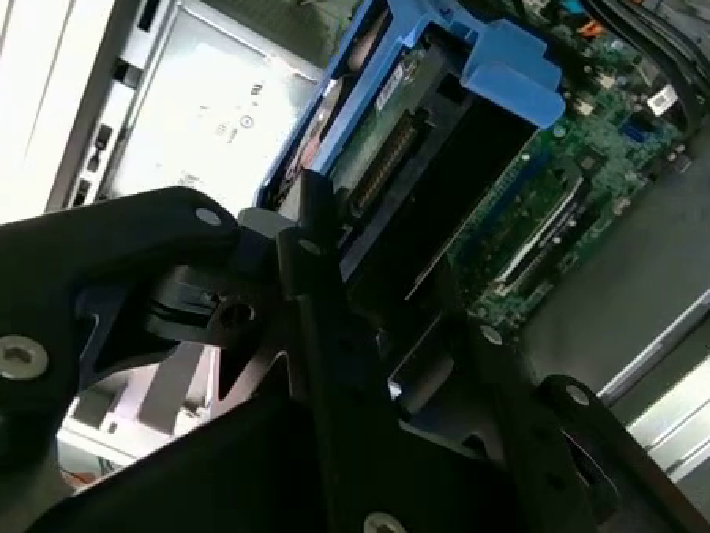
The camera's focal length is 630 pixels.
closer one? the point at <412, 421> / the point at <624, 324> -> The point at <412, 421>
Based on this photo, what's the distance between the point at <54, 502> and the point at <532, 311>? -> Approx. 19.8 inches
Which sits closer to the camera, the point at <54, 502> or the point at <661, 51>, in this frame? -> The point at <54, 502>
